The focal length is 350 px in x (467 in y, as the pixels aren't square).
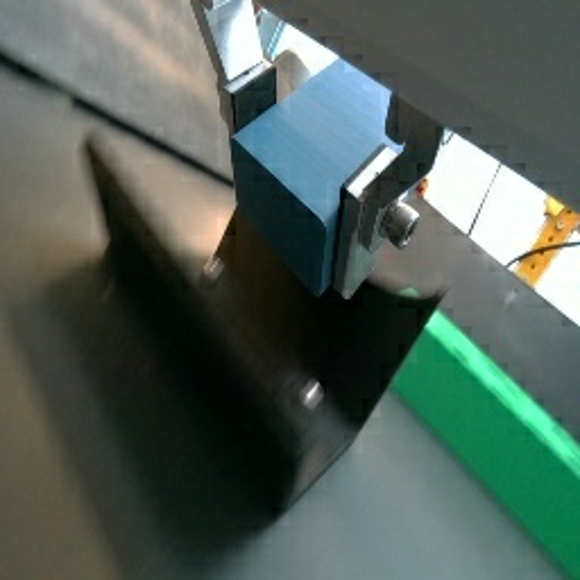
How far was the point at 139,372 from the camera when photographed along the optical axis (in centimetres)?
12.4

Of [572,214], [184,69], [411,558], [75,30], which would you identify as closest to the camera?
[411,558]

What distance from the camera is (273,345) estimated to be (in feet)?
0.634

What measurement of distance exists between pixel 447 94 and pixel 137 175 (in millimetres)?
243

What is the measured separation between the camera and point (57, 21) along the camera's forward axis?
0.275m

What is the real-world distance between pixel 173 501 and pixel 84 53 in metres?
0.305

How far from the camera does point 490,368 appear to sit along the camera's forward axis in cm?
38.1

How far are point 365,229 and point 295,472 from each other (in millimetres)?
61

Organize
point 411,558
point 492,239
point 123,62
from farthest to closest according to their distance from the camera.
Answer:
1. point 492,239
2. point 123,62
3. point 411,558

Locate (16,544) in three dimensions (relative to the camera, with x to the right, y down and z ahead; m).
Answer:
(-0.053, 0.038, 0.070)

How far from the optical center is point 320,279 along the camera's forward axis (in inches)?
5.09

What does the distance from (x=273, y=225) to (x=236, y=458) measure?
0.213ft

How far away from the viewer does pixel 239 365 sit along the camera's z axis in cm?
10.2

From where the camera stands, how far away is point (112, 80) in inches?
12.27

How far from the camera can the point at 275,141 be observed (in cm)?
12.4

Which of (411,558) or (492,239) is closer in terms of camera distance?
(411,558)

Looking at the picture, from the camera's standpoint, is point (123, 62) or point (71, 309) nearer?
point (71, 309)

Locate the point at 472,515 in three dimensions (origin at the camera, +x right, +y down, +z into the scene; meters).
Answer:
(0.118, 0.106, 0.218)

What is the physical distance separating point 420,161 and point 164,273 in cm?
8.2

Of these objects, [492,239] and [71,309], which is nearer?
[71,309]

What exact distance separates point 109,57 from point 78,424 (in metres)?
0.301

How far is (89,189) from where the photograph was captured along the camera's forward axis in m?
0.199

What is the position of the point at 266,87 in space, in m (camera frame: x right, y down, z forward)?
(-0.006, -0.057, 0.132)
